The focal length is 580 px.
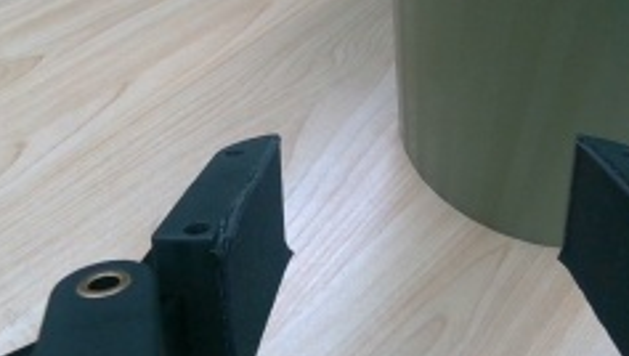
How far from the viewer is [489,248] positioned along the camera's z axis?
0.844 ft

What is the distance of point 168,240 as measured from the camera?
0.077m

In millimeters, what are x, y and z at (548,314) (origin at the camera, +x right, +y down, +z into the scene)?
(99, 58, 234)

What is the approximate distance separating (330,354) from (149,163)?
140 millimetres

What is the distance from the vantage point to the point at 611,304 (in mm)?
89

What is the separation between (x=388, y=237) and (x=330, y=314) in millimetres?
47

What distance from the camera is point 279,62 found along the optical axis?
355 mm

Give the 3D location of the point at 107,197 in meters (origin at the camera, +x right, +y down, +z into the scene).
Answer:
(-0.099, 0.010, 0.293)

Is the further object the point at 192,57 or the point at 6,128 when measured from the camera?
the point at 192,57

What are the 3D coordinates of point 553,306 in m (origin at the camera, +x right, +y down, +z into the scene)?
(0.102, 0.055, 0.236)

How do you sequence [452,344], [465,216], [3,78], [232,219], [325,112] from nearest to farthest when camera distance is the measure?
1. [232,219]
2. [452,344]
3. [465,216]
4. [325,112]
5. [3,78]

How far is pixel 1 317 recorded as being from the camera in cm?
25.4

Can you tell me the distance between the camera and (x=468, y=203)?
0.860 ft

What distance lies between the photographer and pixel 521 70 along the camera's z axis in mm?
193

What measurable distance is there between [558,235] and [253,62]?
0.205 meters

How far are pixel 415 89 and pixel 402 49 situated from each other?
0.061 feet

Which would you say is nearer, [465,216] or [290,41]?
[465,216]

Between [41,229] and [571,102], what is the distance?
239 mm

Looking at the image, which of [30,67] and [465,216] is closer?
[465,216]

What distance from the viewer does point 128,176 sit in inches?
11.86

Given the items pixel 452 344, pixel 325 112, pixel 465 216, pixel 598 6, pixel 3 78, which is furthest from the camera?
pixel 3 78

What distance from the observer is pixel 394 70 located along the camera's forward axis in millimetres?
344

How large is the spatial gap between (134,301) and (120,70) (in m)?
0.313
